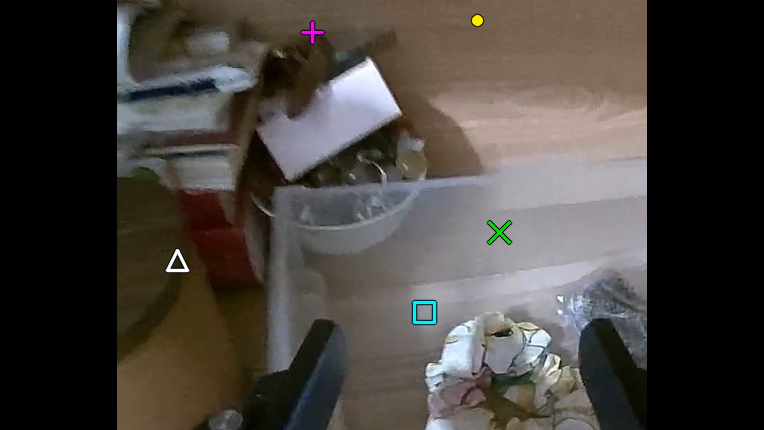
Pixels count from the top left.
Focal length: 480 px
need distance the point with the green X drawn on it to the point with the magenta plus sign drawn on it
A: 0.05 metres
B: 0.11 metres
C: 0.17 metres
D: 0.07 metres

C

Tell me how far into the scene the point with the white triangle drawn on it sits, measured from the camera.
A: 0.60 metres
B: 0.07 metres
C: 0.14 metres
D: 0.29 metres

C

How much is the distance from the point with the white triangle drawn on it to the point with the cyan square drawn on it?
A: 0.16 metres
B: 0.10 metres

A

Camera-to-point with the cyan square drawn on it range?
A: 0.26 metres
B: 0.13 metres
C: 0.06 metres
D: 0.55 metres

A

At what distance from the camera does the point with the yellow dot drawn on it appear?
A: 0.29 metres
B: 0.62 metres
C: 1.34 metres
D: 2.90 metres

A

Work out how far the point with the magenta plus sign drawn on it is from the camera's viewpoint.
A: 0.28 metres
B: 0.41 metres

A

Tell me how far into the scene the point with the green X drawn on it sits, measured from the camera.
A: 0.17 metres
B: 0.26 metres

B

